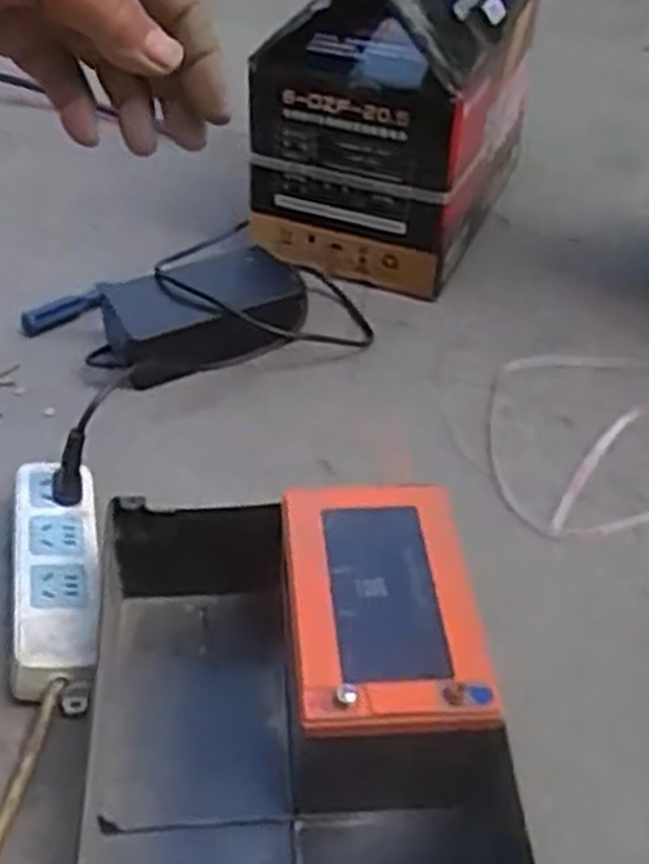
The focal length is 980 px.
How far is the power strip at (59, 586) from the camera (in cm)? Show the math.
Opposite edges: (45, 461), (42, 699)
Real span ≈ 15.4 cm
Span in the image = √((45 − 42)² + (699 − 461)²) = 238 px
Depth = focal length × real span ÷ span in the image = 980 × 15.4 ÷ 238 = 63.4 cm
